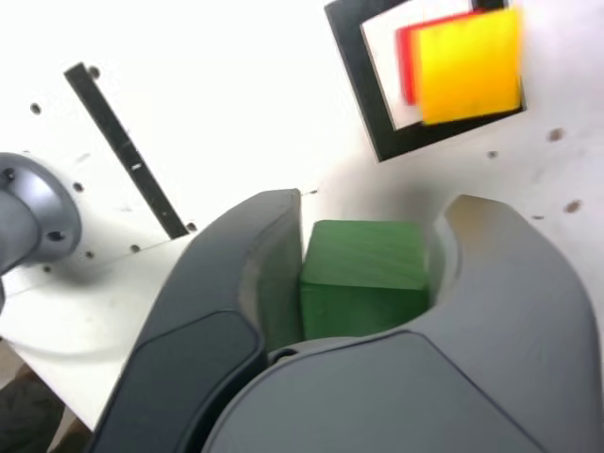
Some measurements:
Looking at point (x=16, y=243) and point (x=152, y=42), what sits nearer the lens is point (x=152, y=42).
From the lens, point (x=570, y=248) is about 269 mm away.
The camera is separated from point (x=209, y=83) by 256 mm.
Taking depth into account, point (x=322, y=105) and point (x=152, y=42) are 124 mm apart.
From where the picture was taken, point (x=322, y=105) is about 251 mm away.
